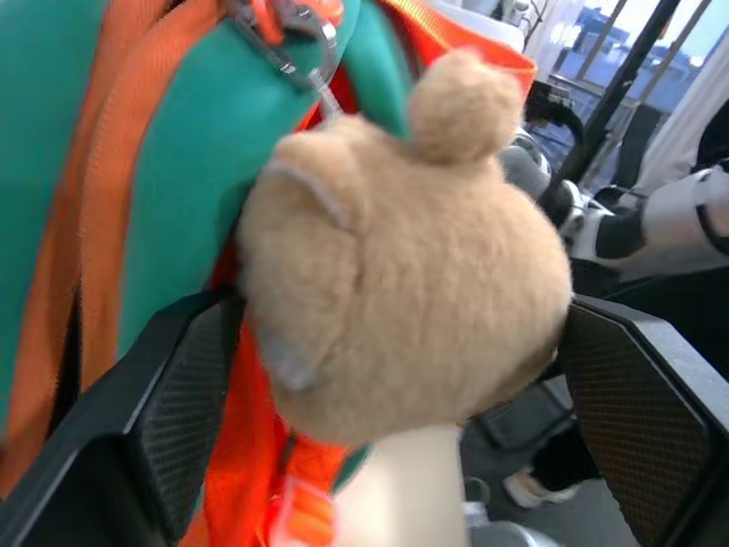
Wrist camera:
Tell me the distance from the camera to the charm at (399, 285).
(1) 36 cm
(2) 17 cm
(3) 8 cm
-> 3
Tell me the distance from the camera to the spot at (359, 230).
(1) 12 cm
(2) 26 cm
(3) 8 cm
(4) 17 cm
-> 3
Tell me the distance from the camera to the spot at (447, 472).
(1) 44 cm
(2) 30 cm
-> 2
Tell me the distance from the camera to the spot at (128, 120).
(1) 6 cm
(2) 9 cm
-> 2
